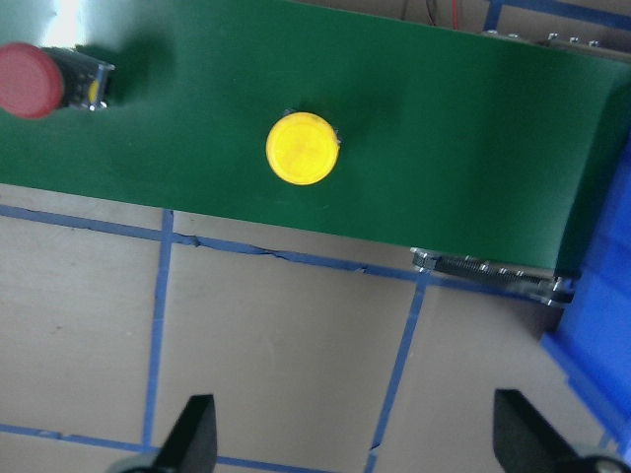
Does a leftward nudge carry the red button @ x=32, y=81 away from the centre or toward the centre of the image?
away from the centre
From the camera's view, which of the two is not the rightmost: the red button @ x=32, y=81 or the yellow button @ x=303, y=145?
the red button
